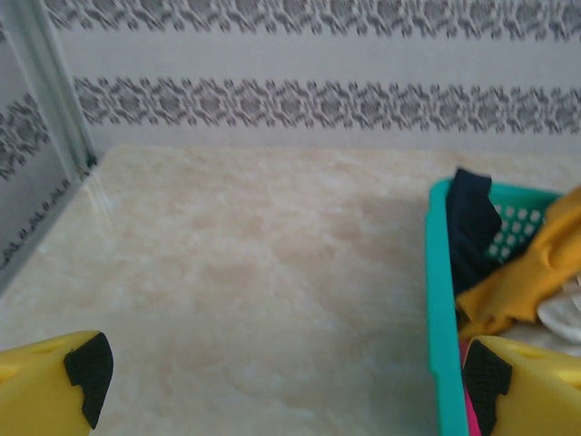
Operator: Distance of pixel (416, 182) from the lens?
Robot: 50.6 centimeters
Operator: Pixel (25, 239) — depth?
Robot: 45.6 centimeters
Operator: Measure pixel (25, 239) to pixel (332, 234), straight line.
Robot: 39.2 centimeters
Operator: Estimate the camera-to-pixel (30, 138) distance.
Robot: 47.2 centimeters
